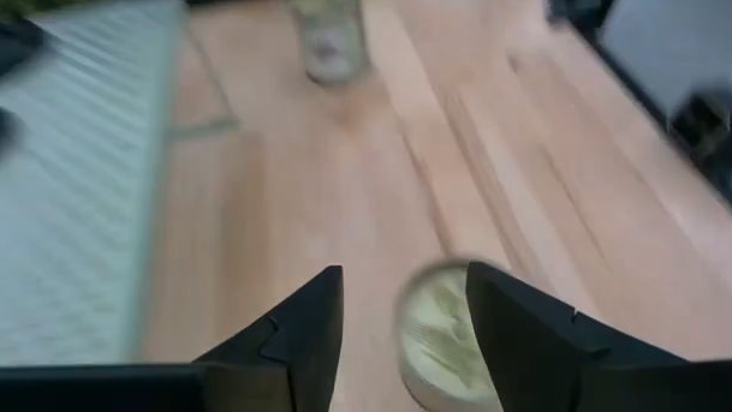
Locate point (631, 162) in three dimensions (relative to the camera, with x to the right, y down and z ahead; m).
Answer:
(0.240, -0.039, 0.349)

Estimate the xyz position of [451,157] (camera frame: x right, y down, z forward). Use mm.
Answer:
(82, -46, 374)

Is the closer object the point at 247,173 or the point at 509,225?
the point at 509,225

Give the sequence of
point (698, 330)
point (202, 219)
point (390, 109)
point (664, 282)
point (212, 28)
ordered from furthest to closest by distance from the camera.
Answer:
point (212, 28), point (390, 109), point (202, 219), point (664, 282), point (698, 330)

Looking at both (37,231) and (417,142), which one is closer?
(37,231)

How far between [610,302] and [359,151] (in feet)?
0.813

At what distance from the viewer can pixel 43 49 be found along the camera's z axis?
0.972 ft

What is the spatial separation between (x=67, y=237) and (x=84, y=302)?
4.3cm

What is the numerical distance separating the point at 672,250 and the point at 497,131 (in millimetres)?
177

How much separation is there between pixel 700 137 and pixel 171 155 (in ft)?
1.645

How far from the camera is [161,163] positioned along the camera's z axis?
22.5 cm

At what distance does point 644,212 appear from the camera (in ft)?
1.051

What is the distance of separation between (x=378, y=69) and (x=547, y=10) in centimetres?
23.6

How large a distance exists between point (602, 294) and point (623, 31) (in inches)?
13.25

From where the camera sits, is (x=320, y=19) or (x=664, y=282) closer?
(x=664, y=282)

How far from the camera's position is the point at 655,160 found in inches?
13.70

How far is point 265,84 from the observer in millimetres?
466

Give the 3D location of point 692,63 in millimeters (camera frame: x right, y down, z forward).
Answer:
(341, -149, 403)

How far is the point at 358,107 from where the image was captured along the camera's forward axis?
0.427 metres

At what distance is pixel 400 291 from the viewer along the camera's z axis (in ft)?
1.002

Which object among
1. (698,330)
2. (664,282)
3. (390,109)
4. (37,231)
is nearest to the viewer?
(37,231)

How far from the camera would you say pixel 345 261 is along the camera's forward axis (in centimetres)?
32.5

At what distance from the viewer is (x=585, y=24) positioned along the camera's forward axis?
0.466 meters
